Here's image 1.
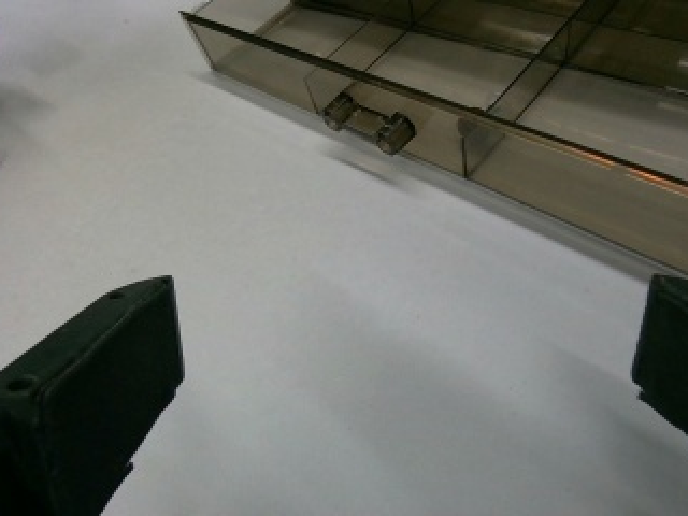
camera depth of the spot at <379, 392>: 12 centimetres.
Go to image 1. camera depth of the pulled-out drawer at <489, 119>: 13 centimetres.
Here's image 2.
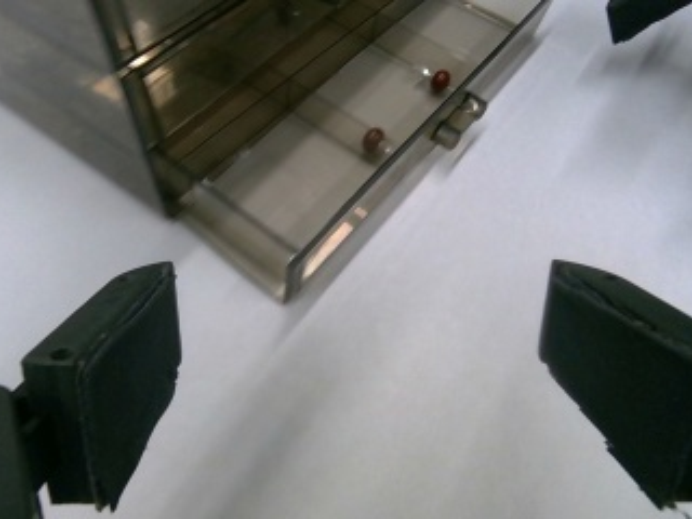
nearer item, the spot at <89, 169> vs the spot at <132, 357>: The spot at <132, 357>.
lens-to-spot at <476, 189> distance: 22 centimetres.
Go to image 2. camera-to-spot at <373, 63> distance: 25 centimetres.
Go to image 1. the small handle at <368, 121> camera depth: 16 centimetres.
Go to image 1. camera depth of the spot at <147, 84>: 24 centimetres.
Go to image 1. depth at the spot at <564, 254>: 13 centimetres.
